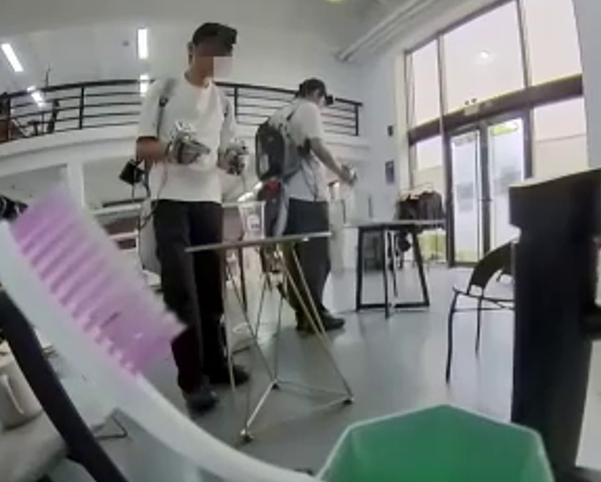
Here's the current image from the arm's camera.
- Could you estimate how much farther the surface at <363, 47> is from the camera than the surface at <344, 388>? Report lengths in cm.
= 469
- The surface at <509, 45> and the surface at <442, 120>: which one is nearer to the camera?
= surface at <509, 45>
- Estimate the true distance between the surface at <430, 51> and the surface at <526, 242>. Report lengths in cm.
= 653
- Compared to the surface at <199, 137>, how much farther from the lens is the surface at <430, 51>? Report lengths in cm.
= 368
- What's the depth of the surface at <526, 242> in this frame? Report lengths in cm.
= 11
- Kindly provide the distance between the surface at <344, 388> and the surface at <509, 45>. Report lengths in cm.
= 516
